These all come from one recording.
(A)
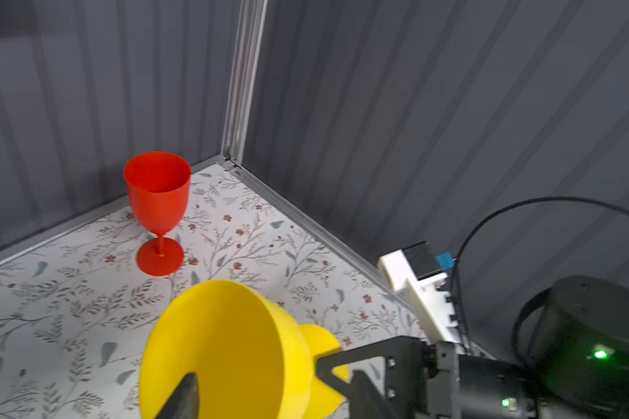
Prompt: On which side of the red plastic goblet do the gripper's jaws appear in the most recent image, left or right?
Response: right

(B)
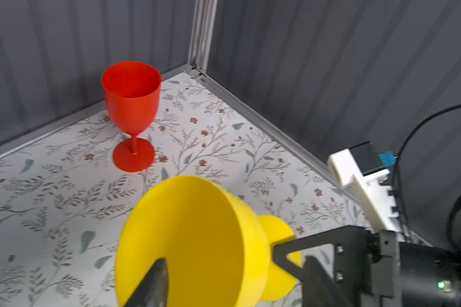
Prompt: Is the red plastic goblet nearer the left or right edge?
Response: left

